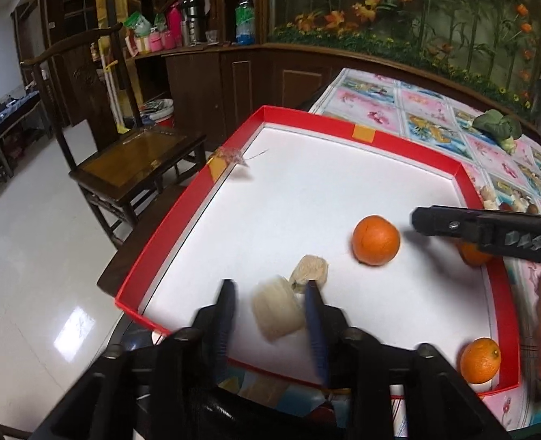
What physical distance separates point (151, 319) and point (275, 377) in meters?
0.080

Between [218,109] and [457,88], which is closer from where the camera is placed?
[457,88]

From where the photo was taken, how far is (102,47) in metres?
1.272

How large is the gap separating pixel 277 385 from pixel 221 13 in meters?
1.626

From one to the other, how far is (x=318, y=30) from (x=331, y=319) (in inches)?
57.21

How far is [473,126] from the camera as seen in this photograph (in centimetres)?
41.1

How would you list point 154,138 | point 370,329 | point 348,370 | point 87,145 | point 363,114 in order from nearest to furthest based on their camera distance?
point 348,370
point 370,329
point 363,114
point 154,138
point 87,145

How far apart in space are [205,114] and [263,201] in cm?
146.3

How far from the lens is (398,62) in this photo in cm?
102.0

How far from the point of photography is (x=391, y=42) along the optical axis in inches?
38.42

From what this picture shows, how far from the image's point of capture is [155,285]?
0.143m

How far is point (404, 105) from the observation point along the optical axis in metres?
0.438

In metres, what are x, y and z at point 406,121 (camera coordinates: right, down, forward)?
(0.245, -0.177, 0.377)

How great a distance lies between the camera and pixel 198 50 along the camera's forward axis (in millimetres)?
1137

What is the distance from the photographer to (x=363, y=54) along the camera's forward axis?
1.047 meters

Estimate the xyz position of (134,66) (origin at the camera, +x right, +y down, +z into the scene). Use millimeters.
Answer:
(-1013, -1140, 1401)

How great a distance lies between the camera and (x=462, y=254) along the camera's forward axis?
170 mm

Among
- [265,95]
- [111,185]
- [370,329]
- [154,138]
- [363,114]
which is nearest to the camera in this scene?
[370,329]

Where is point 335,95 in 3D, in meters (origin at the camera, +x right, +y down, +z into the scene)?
(0.118, -0.225, 0.405)

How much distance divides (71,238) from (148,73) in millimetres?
1315

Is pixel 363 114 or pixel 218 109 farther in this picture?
pixel 218 109

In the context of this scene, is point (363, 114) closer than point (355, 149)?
No

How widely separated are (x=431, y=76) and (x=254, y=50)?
3.185ft
